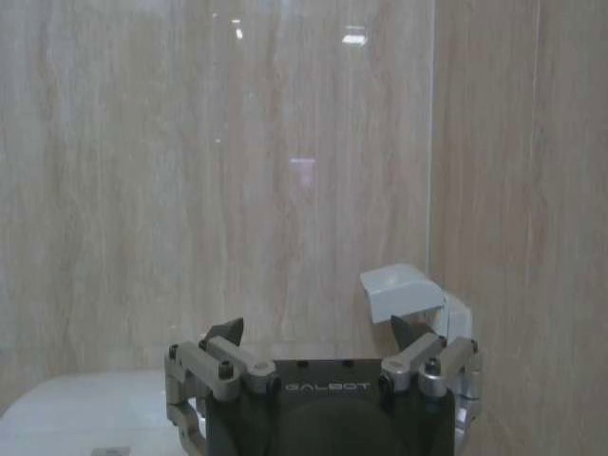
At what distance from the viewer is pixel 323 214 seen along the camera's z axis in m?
0.54

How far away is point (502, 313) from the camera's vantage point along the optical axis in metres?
0.37

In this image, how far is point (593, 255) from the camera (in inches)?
10.17

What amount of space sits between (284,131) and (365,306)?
27.3 centimetres

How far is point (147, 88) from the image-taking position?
536mm

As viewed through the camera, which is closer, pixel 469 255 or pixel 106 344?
pixel 469 255

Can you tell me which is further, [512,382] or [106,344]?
[106,344]

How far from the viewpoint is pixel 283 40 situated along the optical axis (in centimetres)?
54.5

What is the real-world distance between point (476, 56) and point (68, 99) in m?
0.66

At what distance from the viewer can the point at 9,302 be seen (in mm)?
549

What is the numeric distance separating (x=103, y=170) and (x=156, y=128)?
0.11 metres

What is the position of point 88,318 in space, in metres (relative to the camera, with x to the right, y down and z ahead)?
(-0.404, 0.119, 0.558)

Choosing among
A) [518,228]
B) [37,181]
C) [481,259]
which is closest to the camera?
[518,228]

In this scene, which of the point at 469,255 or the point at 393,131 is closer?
the point at 469,255

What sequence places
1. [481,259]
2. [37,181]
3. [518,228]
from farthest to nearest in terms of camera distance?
[37,181]
[481,259]
[518,228]

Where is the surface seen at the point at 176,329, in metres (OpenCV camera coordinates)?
(-0.243, 0.133, 0.562)

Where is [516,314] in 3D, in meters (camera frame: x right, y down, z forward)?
(0.234, 0.069, 0.343)

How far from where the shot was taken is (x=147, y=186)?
1.764 ft

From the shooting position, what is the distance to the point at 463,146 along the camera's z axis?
456 mm

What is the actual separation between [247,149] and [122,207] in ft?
0.77

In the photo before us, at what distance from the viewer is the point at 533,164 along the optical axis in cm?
32.5

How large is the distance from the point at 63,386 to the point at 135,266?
16.8 cm

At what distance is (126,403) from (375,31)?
57.7 cm
